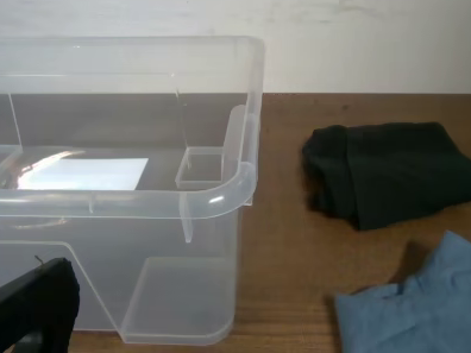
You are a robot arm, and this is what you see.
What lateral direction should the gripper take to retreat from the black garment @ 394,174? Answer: left
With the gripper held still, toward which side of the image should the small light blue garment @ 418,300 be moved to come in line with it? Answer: left
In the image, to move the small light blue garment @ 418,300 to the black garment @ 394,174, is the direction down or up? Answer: up
